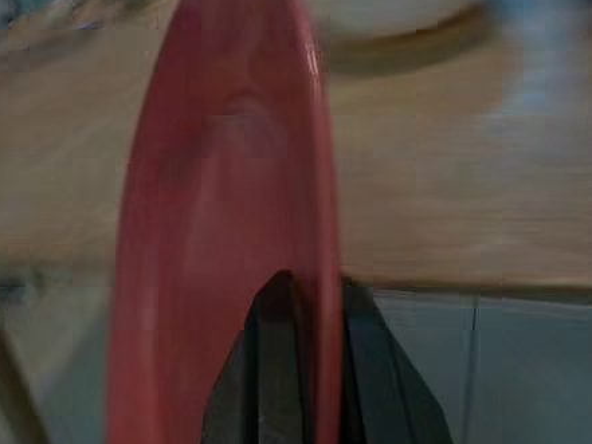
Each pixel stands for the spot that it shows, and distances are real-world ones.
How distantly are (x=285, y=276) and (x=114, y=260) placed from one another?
0.449ft

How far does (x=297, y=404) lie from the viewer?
0.233 feet

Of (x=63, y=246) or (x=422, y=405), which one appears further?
(x=63, y=246)

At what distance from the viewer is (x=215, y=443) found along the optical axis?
6.8 centimetres

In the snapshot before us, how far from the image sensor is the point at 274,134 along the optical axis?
14.3cm

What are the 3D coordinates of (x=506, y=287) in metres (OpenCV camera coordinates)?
(0.065, 0.020, 0.176)

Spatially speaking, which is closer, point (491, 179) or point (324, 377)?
point (324, 377)

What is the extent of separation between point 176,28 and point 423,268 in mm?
113

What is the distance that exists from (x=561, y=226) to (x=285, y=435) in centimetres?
15.0

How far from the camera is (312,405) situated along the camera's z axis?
72 millimetres

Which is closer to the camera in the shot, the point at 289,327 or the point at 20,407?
the point at 289,327

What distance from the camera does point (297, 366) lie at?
76mm

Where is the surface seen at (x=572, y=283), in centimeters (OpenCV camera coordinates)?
(8.0, 1.8, 16.8)

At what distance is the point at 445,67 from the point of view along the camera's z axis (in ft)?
0.936

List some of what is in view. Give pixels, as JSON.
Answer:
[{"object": "red plate", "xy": [218, 250]}]

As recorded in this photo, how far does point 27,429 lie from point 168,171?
746 mm

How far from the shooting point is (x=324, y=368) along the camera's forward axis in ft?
0.230

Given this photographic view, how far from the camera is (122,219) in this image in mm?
214
